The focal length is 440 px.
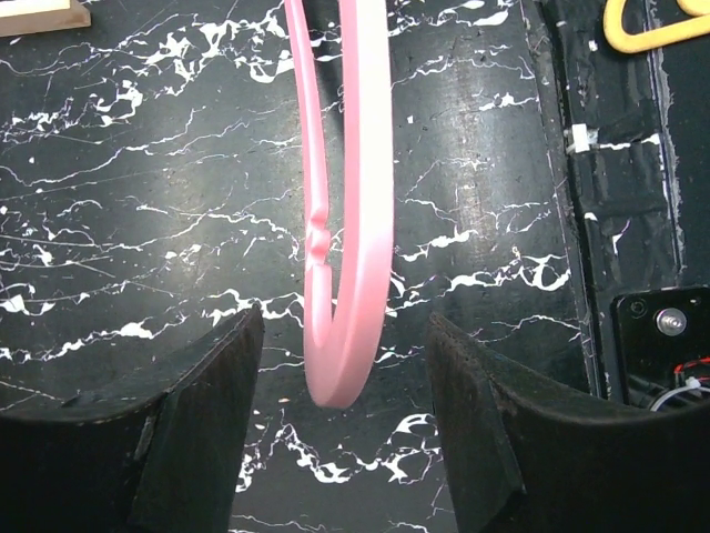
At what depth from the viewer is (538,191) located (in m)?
0.326

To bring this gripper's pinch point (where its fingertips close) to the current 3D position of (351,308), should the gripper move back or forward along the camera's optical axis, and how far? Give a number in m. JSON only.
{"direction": "back", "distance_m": 0.053}

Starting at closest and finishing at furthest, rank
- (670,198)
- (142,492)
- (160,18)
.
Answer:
(142,492)
(670,198)
(160,18)

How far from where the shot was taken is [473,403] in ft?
0.270

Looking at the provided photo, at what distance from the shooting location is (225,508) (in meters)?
0.101

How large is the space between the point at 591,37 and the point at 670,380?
26.1cm

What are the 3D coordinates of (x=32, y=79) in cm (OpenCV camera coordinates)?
(-26.5, -16.0, 36.2)

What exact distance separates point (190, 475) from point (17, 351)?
1.242 feet

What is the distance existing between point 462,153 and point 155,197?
24.6 centimetres

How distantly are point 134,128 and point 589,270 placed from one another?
37.7cm

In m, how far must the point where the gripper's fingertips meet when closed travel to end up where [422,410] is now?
0.212

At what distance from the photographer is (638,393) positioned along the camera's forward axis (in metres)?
0.315

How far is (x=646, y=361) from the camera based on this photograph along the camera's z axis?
0.317m

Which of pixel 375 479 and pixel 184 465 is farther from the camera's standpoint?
pixel 375 479

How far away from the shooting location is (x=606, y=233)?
0.325 meters

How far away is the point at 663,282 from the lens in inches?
12.59

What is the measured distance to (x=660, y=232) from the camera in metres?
0.320

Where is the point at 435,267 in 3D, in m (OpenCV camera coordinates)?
(0.067, -0.002, 0.332)

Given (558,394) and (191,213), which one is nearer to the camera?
(558,394)

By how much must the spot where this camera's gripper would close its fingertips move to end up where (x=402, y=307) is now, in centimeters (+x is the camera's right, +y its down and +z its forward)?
(4.4, 1.0, 18.5)

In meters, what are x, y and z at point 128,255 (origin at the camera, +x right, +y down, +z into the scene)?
(-0.179, -0.011, 0.354)

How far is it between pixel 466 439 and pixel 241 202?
0.293m

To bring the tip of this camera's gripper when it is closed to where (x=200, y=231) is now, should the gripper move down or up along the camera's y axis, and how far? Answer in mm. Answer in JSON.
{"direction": "up", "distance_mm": 49}

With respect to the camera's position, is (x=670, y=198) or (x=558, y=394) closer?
(x=558, y=394)

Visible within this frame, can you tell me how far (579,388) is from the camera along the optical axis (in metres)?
0.322

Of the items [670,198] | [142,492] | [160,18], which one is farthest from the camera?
[160,18]

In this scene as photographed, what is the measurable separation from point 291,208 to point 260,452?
0.638 ft
